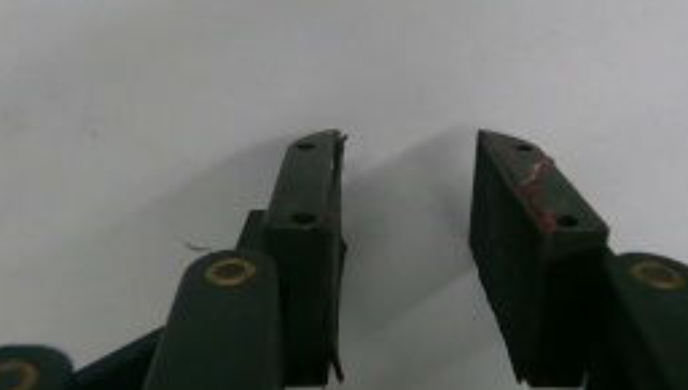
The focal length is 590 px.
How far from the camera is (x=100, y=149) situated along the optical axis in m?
0.112

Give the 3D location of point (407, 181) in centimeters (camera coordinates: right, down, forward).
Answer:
(1.2, -0.3, 11.2)

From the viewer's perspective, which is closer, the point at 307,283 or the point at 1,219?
the point at 307,283

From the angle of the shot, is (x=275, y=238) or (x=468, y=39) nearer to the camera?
(x=275, y=238)

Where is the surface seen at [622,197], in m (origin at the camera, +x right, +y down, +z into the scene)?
(0.054, 0.000, 0.113)

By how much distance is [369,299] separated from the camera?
4.36 inches

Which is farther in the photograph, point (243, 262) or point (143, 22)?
point (143, 22)

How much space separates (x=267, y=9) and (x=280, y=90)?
0.017 metres

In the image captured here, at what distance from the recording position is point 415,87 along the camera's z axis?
4.48 inches

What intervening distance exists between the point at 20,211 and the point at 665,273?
0.108 metres

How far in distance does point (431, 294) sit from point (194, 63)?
0.064 metres

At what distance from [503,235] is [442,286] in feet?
0.102

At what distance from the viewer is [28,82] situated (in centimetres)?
11.3

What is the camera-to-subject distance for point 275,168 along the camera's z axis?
0.111 m

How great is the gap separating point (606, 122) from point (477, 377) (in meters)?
0.055

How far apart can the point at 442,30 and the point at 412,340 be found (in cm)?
6.0

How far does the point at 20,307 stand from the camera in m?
0.110

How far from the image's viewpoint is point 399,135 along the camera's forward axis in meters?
0.113

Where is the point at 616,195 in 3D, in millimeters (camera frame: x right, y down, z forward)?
(53, 0, 113)

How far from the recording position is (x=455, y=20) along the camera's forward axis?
115 mm

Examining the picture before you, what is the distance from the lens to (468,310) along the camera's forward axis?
110mm
